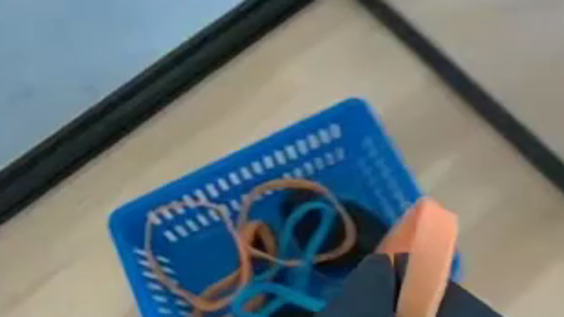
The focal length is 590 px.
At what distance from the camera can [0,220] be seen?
0.39m

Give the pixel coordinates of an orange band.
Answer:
(423, 250)

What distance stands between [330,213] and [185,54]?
15.4 centimetres

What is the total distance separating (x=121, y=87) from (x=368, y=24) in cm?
17.3

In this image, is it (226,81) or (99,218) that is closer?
(99,218)

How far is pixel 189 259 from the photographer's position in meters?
0.36

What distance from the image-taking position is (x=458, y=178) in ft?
1.18

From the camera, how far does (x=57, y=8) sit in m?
1.56

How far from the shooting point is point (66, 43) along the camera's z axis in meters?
1.51

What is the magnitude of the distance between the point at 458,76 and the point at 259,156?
15.2 cm

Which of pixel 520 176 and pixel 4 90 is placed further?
pixel 4 90

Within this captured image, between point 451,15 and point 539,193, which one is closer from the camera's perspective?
point 539,193

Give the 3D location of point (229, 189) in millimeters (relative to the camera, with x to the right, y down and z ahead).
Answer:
(-29, 18, 342)

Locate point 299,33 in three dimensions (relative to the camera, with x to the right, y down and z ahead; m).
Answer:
(0.013, -0.087, 0.420)

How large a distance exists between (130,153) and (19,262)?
0.313 ft

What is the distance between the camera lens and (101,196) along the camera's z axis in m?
0.39

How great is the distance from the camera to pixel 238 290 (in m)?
0.32

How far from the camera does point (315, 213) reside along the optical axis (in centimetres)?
33.6

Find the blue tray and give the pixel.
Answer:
(222, 235)
